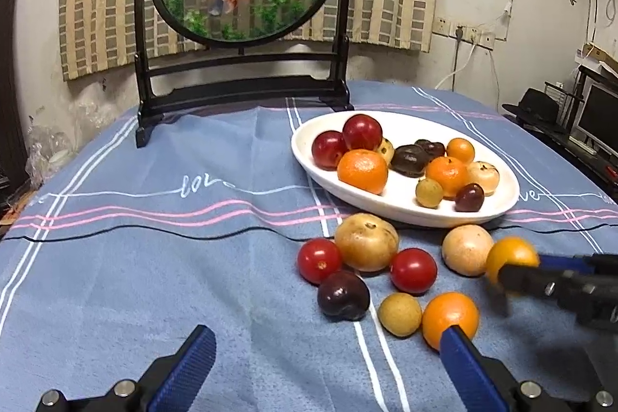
**Question:** To make the dark plum's bounding box enclose the orange near (449, 317) as well, do you extend it on the left or right side?
**Answer:** right

**Question:** If this image were displayed normally, would the part of the white oval plate near (423, 215) show up on the right or left half?
**Answer:** right

**Question:** Suppose the white oval plate near (423, 215) moved straight down the image without any sideways drift. Would it end up in the right half of the frame?
**Answer:** yes

**Question:** If this photo were mirrored horizontally, would the yellow-orange fruit near (511, 254) appear to the right or left of the tan fruit near (366, 241)?
**Answer:** left

**Question:** Which way, leftward or rightward in the camera's view, must the tan fruit near (366, 241) be slid to knock into the yellow-orange fruit near (511, 254)?
**Answer:** rightward

**Question:** After swapping the positions of the dark plum and the orange near (449, 317) in an editor, which side of the orange near (449, 317) is the dark plum on, right or left?
**Answer:** right

